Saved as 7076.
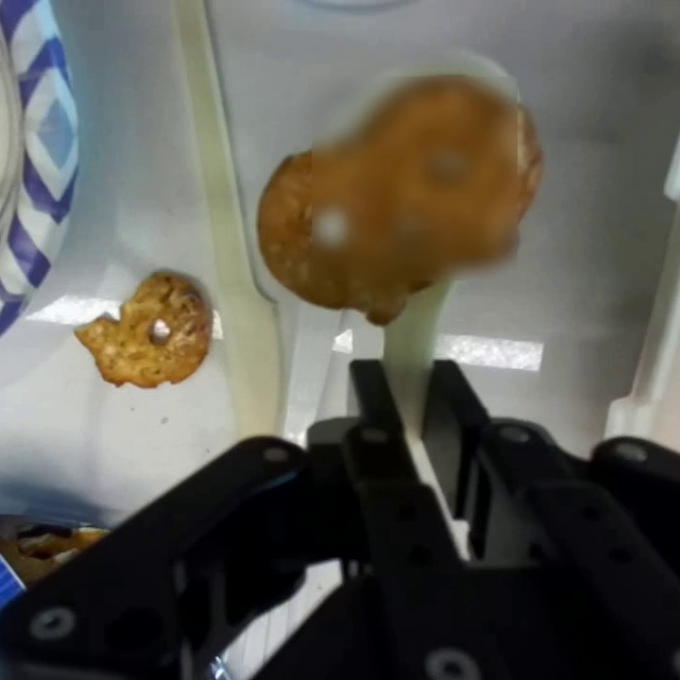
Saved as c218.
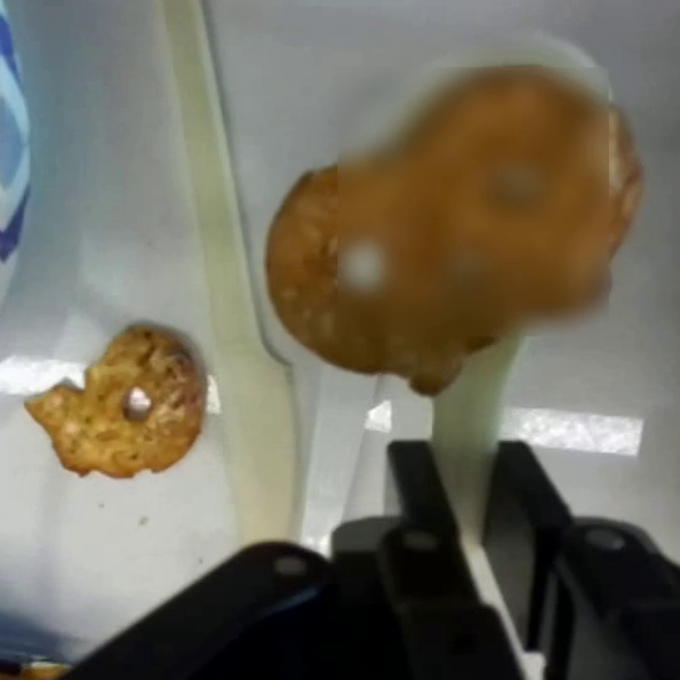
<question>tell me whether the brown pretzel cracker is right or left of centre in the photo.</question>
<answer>Left</answer>
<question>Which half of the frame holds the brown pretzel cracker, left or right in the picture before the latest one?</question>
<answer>Left</answer>
